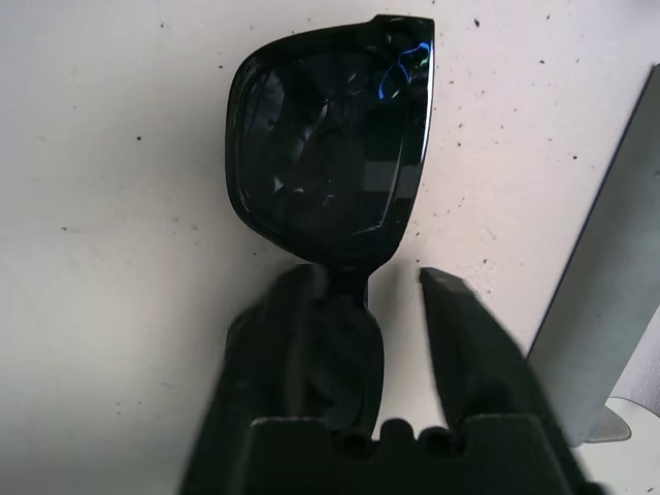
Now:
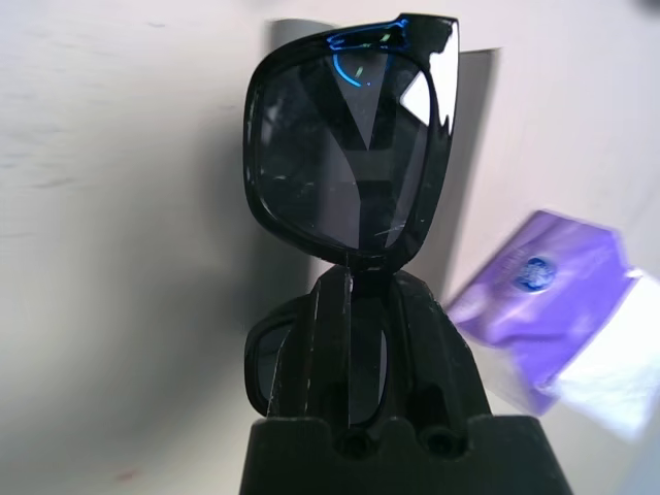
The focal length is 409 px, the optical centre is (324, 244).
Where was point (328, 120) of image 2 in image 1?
moved
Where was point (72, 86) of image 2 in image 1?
[452, 122]
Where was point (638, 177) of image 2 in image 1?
out of view
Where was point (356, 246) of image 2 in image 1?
moved
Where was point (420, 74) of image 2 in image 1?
moved
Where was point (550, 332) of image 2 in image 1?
out of view
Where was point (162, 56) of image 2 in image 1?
[543, 95]
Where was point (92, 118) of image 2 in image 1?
[456, 157]
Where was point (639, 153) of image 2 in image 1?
out of view
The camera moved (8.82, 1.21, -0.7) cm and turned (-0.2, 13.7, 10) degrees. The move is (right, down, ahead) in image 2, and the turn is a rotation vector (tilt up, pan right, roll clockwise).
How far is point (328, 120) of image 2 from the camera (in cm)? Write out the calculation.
Same point in image 1: it moved, so can't triangulate
Depth by eye ≈ 11.1 cm
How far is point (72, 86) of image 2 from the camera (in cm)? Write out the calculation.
Same point in image 1: (452, 122)
Lens distortion: small
Without the rotation = (452, 122) rotated by (0.2, -13.7, -10) degrees = (329, 114)
Shift in x = 329 − 72 = 257 px
Pixels from centre = 329 − 324 = 5 px
Depth = (focal length × move right − pixels from centre × move ahead) / shift = (409 × 8.82 − 5 × (-0.7)) / 257 = (3607.38 − (-3.5)) / 257 = 3610.88 / 257 = 14.1 cm
